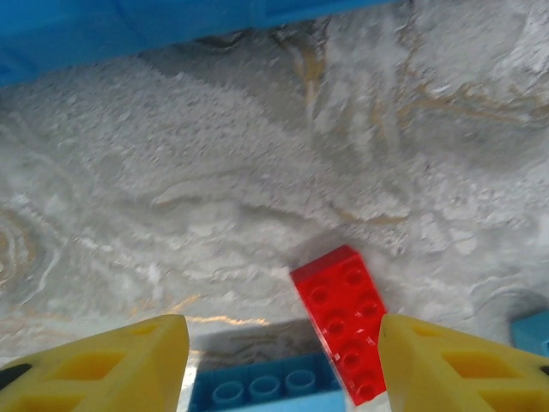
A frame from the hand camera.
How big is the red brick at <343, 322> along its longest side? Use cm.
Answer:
Looks like 6.5 cm.
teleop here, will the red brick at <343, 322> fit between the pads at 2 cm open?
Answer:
no
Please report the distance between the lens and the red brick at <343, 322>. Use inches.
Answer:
5.7 in, roughly.
